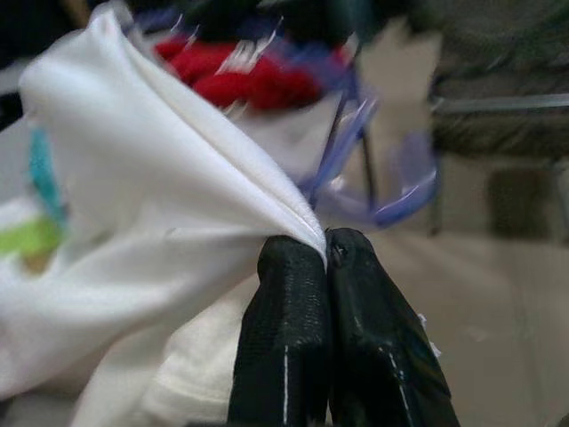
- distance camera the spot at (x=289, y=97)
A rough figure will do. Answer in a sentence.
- The camera depth at the spot at (x=289, y=97) is 44 cm.
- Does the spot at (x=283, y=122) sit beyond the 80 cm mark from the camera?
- No.
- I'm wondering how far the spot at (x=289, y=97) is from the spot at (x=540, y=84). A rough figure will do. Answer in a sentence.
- The spot at (x=289, y=97) lies at a distance from the spot at (x=540, y=84) of about 75 cm.
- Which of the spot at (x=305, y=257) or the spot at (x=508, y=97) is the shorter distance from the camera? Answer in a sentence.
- From the camera's viewpoint, the closer of the spot at (x=305, y=257) and the spot at (x=508, y=97) is the spot at (x=305, y=257).
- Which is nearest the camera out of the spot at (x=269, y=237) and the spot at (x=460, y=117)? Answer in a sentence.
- The nearer to the camera, of the spot at (x=269, y=237) and the spot at (x=460, y=117), is the spot at (x=269, y=237).
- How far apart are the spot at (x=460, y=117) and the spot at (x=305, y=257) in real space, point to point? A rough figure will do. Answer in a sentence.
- The spot at (x=305, y=257) lies at a distance from the spot at (x=460, y=117) of about 92 cm.
